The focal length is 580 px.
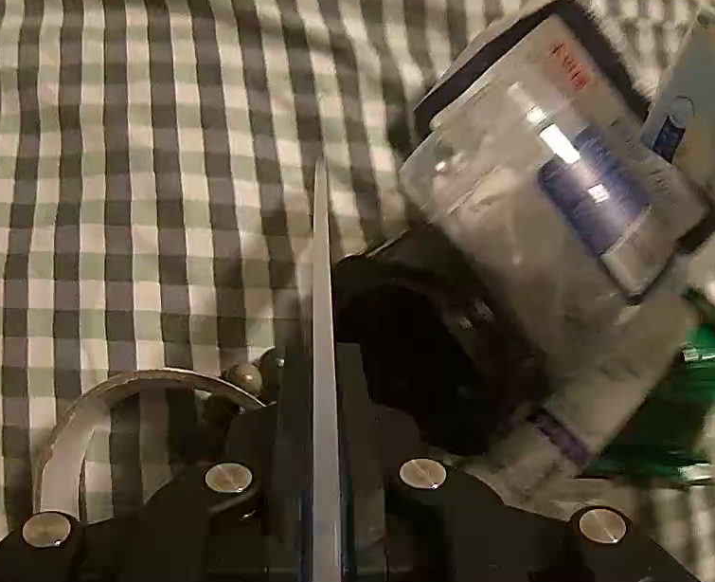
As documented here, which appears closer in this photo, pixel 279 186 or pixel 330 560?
pixel 330 560

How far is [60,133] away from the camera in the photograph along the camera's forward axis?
0.620 ft

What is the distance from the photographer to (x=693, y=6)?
0.857ft

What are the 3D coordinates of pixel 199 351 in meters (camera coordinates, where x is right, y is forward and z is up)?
(-0.050, 0.181, -0.020)

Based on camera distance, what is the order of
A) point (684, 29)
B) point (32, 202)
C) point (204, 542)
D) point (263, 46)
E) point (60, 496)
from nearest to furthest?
point (204, 542)
point (60, 496)
point (32, 202)
point (263, 46)
point (684, 29)

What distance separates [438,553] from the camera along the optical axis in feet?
0.236

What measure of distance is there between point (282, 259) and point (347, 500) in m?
0.123

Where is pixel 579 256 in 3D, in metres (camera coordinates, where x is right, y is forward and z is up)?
(0.062, 0.155, 0.008)

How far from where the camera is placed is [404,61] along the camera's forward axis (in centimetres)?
22.5

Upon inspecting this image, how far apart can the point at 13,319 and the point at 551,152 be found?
0.175 meters

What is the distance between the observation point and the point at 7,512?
150 mm

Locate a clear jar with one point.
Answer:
(537, 182)

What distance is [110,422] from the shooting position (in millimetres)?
166

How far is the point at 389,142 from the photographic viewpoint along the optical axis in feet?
0.710

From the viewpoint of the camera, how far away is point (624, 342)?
16.9 centimetres

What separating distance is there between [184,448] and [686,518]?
0.189 meters

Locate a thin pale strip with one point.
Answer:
(321, 324)

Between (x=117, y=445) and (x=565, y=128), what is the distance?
164 millimetres

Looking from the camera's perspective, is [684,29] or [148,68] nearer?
[148,68]
